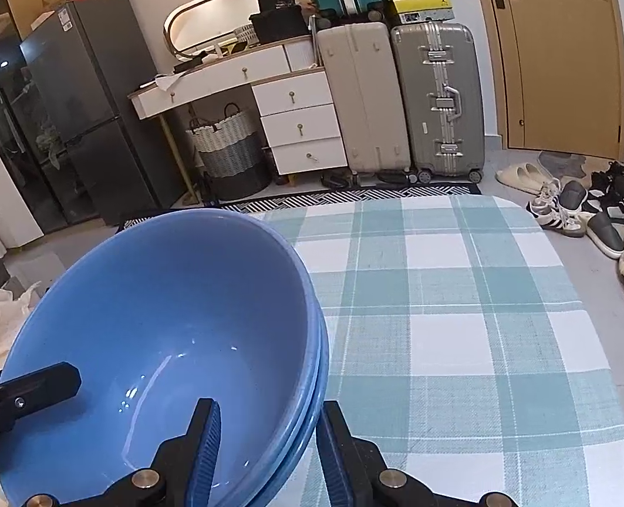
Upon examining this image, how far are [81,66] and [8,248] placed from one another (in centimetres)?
243.6

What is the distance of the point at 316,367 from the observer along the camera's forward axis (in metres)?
0.12

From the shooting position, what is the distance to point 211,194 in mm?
2180

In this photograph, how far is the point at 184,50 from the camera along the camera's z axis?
6.293 feet

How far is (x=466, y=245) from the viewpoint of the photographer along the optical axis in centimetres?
46.7

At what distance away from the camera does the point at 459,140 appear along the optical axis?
1611 mm

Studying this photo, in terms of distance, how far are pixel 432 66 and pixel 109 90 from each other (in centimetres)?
174.9

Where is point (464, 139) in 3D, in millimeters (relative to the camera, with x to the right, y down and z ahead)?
(751, -584, 1606)

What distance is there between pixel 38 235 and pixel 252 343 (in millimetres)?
3478

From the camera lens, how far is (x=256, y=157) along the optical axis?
80.06 inches

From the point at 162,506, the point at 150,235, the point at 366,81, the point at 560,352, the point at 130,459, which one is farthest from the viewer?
the point at 366,81

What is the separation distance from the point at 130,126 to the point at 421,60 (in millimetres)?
1645

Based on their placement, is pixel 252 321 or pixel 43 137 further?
pixel 43 137

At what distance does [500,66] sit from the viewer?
183.6cm

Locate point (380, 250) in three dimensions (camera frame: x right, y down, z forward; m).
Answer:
(0.093, -0.006, 0.488)

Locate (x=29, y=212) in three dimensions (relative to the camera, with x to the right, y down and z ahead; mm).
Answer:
(-2481, -506, 2484)

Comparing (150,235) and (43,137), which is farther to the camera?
(43,137)

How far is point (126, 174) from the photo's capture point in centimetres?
206.1

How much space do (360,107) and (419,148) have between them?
344 mm

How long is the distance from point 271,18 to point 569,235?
166.5 cm

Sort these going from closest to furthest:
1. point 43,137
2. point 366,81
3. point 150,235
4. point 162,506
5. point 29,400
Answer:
point 162,506, point 29,400, point 150,235, point 366,81, point 43,137

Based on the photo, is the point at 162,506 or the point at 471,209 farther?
the point at 471,209

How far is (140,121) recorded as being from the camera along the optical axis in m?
1.95
